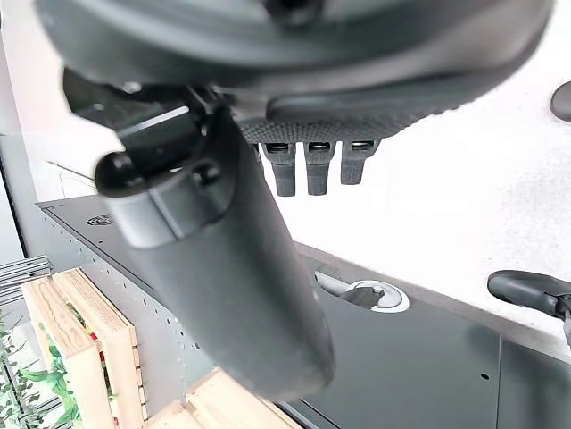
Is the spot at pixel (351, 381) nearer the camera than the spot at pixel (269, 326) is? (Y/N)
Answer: N
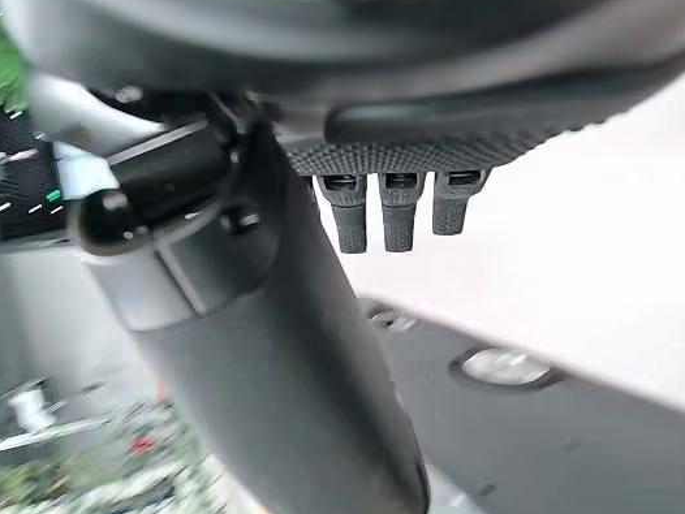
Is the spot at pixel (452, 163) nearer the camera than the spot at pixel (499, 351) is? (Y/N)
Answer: Y
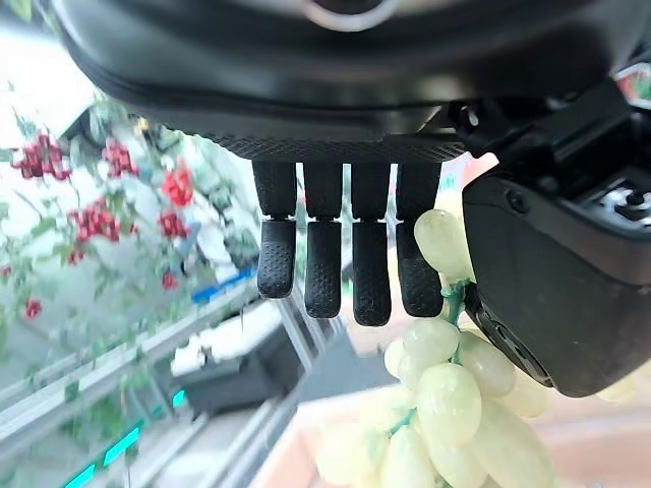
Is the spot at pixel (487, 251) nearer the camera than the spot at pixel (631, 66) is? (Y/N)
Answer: N
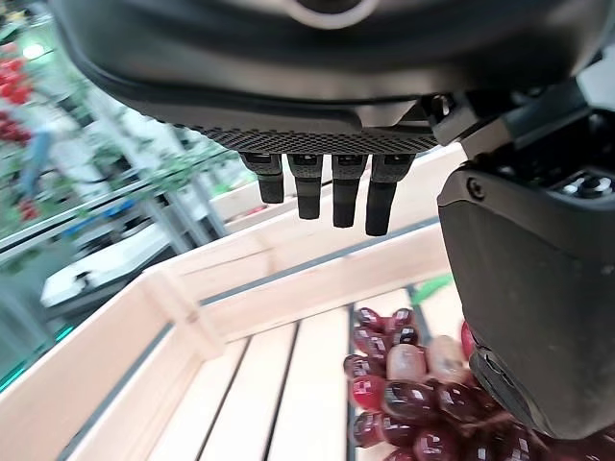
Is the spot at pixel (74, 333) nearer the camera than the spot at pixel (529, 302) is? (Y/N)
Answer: N
